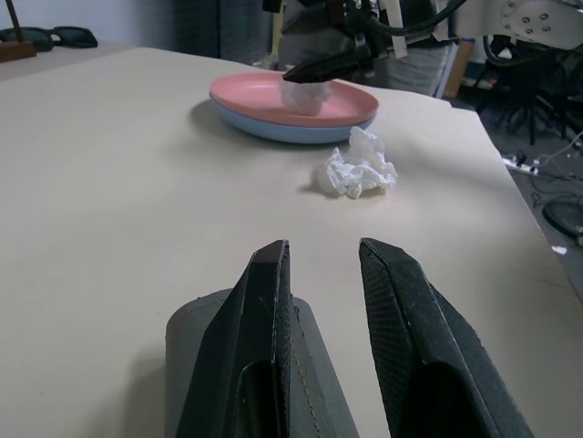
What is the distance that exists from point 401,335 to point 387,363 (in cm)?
1.1

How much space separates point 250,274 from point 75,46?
787mm

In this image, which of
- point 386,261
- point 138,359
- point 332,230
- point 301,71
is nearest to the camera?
point 386,261

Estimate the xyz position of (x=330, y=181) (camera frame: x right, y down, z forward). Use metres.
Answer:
(0.032, -0.033, 0.298)

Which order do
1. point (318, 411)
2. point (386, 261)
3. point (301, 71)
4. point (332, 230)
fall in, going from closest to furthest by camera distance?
1. point (386, 261)
2. point (318, 411)
3. point (332, 230)
4. point (301, 71)

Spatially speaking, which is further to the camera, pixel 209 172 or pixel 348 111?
pixel 348 111

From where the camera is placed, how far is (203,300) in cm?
14.9

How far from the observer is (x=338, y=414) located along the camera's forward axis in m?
0.113

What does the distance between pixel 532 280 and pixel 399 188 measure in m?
0.123

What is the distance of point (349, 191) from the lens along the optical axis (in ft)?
0.988

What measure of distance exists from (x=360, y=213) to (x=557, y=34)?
0.230 m

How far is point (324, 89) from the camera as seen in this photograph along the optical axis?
0.387 meters

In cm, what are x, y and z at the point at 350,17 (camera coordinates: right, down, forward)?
(5.0, -17.1, 29.9)

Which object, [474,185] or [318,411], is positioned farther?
[474,185]

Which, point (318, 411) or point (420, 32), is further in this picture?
point (420, 32)

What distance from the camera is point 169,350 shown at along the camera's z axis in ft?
0.436

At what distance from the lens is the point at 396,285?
0.071m

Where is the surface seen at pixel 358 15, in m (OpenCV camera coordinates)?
(0.056, -0.172, 0.296)

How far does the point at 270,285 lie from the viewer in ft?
0.241

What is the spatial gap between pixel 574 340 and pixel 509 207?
0.467 ft

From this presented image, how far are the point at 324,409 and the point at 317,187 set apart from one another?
0.212 metres

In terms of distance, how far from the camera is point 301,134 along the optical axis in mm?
353

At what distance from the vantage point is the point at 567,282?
0.238 metres
